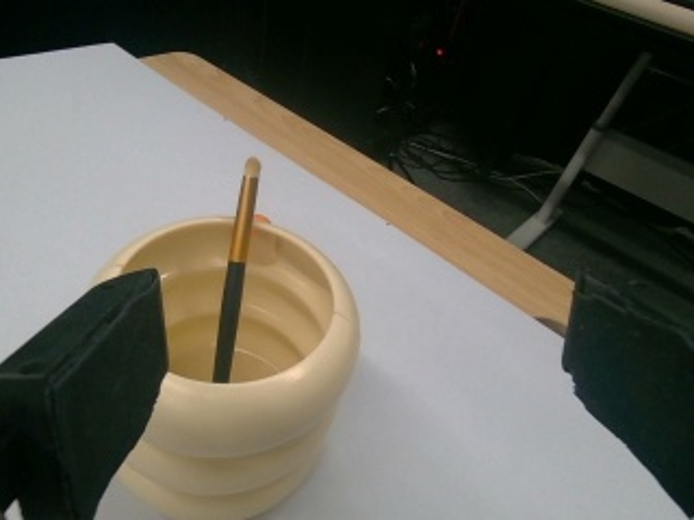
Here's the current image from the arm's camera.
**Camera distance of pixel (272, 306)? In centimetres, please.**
Depth: 23.5 centimetres.

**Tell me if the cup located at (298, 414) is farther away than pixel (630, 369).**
Yes.

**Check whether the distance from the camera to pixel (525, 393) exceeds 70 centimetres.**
No.

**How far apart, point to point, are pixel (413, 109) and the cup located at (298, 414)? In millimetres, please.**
Estimated: 1915 millimetres.

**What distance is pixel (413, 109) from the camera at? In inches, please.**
75.9 inches.

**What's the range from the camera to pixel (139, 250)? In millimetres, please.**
The camera is 177 millimetres from pixel (139, 250).

